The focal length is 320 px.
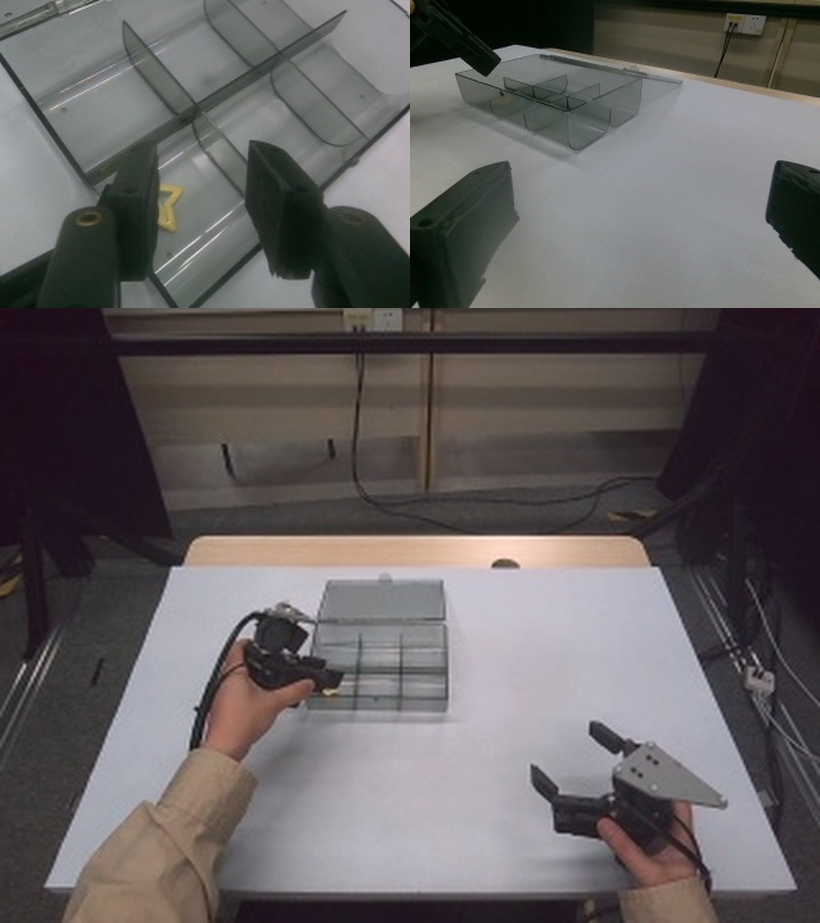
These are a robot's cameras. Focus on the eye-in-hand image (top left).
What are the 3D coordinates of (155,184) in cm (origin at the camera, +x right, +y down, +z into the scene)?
(-1.4, 0.9, 9.0)

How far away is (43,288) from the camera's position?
0.162 feet

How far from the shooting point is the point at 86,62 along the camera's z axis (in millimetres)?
166

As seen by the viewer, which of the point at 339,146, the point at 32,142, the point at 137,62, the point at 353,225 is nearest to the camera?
the point at 353,225

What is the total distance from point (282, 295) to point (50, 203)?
0.114m

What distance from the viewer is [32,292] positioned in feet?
0.201

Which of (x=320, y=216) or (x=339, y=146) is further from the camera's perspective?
(x=339, y=146)

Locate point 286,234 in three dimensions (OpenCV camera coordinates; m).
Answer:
(0.019, 0.019, 0.077)

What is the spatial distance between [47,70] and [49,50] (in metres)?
0.013

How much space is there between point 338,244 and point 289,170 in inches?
0.93

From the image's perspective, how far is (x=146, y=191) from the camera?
0.076m

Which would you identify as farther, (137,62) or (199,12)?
(199,12)

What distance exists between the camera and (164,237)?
0.145m

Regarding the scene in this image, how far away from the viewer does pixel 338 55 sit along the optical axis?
21.3cm

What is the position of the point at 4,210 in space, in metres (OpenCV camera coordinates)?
(-0.089, 0.025, 0.132)

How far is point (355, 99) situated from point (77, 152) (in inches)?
6.52

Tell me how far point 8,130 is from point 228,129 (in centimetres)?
11.2

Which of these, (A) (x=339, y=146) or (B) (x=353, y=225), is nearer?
(B) (x=353, y=225)

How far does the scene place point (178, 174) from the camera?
0.157 meters

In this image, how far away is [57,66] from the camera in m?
0.161

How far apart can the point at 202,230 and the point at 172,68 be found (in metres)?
0.091

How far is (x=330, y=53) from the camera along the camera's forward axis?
21.2 centimetres

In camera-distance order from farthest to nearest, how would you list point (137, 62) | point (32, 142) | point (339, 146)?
point (339, 146) → point (137, 62) → point (32, 142)
